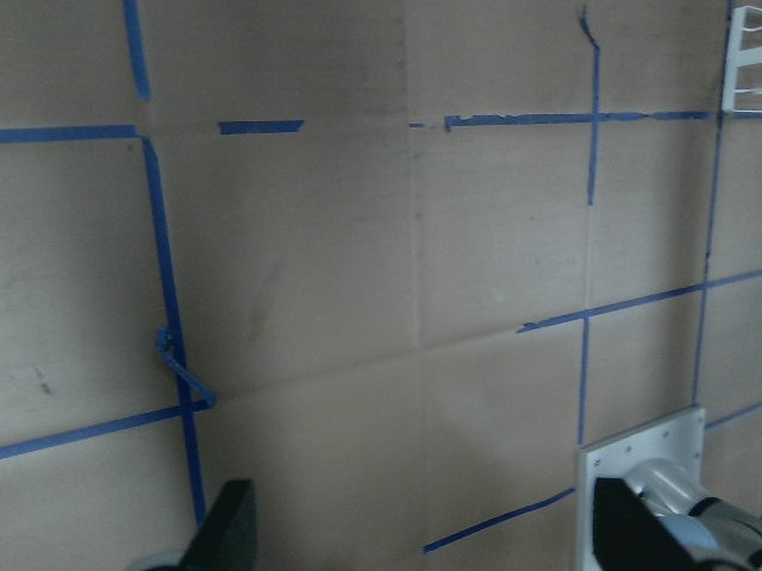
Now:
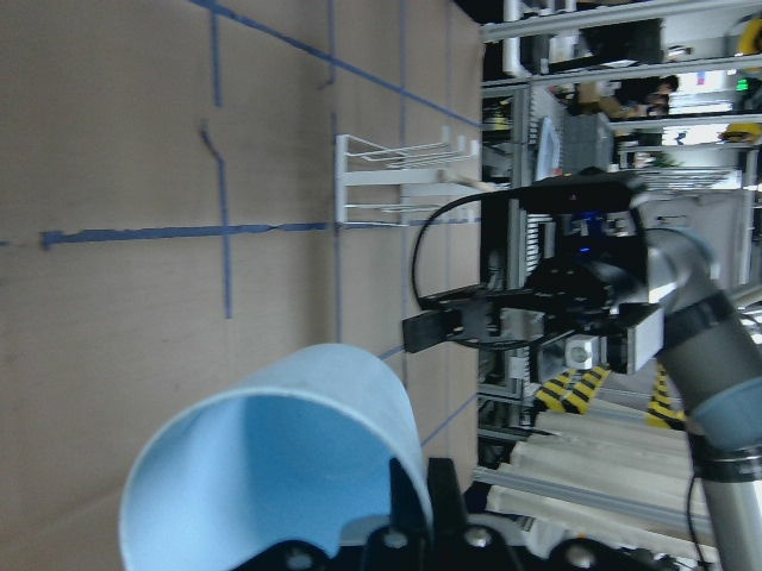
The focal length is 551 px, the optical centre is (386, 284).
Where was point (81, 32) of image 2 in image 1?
out of view
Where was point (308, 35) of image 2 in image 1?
out of view
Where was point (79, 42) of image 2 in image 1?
out of view
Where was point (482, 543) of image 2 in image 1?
on the gripper
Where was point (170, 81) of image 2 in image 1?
out of view
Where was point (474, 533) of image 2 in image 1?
on the gripper
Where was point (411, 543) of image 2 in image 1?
on the gripper
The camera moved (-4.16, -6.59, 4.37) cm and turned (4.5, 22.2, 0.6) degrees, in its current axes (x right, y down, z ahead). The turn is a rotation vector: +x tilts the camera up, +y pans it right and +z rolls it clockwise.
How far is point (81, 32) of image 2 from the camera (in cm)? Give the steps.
In image 1: out of view, so can't triangulate
Depth ≈ 37.7 cm
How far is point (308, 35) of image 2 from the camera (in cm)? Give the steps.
In image 1: out of view, so can't triangulate
Depth ≈ 52.9 cm
